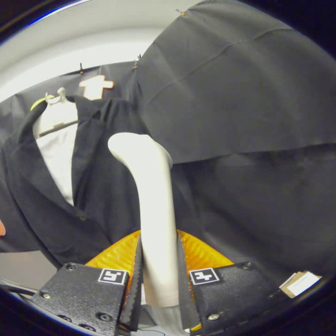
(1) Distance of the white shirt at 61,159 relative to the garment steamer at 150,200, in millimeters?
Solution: Estimated: 277 mm.
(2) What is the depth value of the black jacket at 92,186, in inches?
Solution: I'd estimate 11.7 in.
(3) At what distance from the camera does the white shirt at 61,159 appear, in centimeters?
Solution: It's about 27.7 cm away.
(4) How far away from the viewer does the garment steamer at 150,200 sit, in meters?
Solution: About 0.125 m from the camera.
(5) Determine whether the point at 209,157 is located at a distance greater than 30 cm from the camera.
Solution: yes
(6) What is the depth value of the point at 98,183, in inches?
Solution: Its depth is about 12.0 in.
